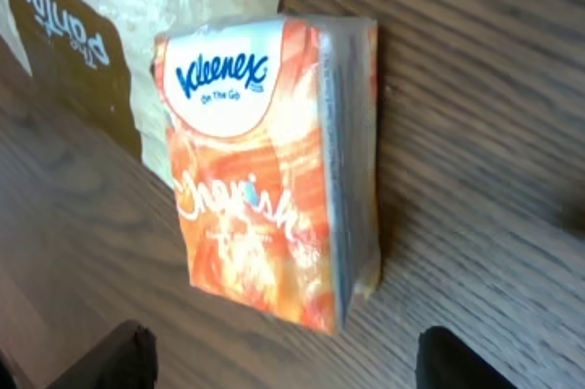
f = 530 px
Is the white label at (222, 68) located right of the jaws in this frame?
1. Yes
2. No
2
Is the Euclidean distance from the gripper fingertips to the packet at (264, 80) at most 12cm?
1. No
2. Yes
2
Would moving the gripper ahead by 2.1cm carry its fingertips past the white label?
1. Yes
2. No
2
